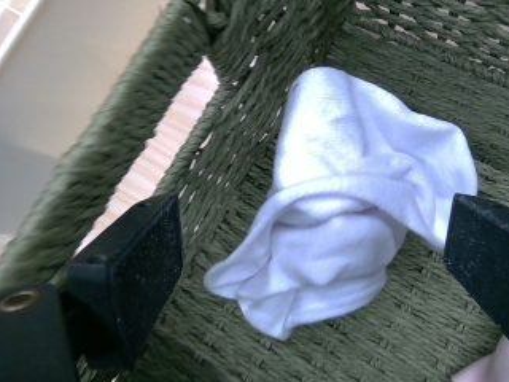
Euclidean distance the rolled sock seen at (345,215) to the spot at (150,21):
188 mm
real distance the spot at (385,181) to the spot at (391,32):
114 mm
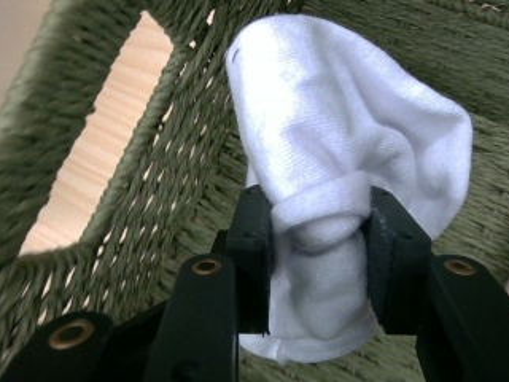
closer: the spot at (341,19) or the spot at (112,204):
The spot at (112,204)
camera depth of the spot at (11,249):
94 mm
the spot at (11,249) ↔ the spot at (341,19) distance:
170 mm
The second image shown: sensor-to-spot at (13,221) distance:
90 mm
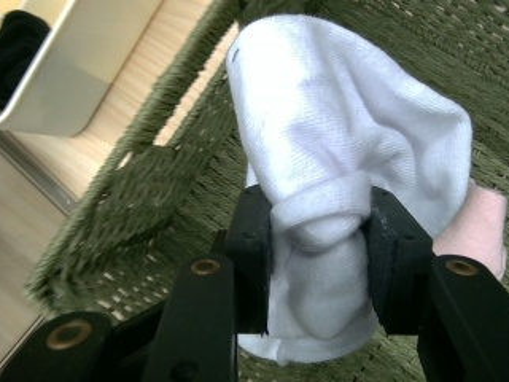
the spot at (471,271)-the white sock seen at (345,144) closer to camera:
The spot at (471,271)
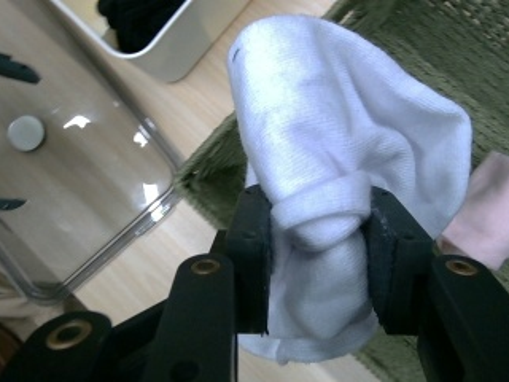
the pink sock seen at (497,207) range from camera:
237 mm
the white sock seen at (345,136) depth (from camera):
92 mm
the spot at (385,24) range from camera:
302 mm
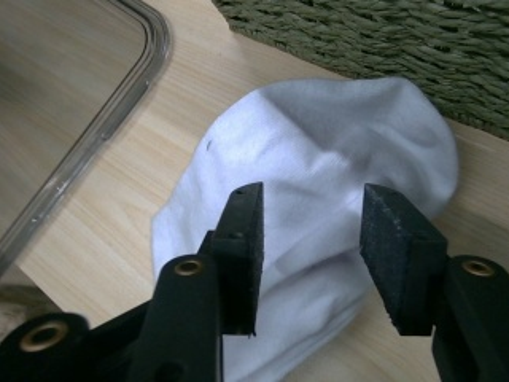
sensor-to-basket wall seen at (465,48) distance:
101 mm
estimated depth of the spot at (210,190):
136 mm
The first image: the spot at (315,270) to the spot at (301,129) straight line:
51 mm
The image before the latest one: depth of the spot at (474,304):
57 mm
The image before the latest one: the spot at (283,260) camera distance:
101 mm
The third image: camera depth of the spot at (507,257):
230 mm
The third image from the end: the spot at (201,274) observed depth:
71 mm
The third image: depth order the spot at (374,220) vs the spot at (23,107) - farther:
The spot at (23,107)
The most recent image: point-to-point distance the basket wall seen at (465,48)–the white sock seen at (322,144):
52 mm
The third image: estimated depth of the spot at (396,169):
114 mm
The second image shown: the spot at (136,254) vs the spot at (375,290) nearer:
The spot at (375,290)
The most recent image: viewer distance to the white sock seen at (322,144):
113 mm
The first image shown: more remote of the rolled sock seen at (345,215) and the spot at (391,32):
The spot at (391,32)
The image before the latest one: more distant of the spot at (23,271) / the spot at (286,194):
The spot at (23,271)
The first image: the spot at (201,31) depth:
106 mm
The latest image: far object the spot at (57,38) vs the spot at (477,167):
The spot at (57,38)
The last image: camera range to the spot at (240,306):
74 mm
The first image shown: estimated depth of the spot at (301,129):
126 mm
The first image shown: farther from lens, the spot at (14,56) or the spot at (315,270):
The spot at (14,56)
